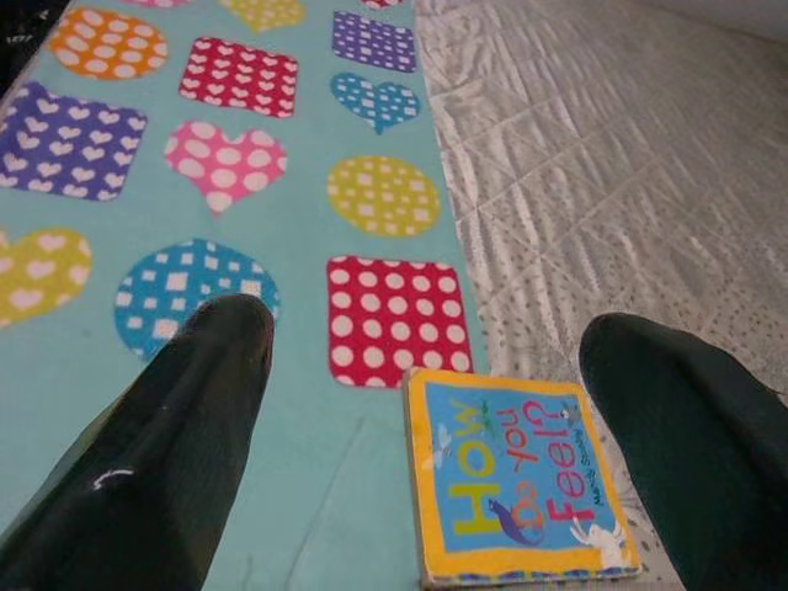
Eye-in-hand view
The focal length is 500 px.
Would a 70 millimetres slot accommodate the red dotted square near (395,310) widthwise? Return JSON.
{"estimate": false}

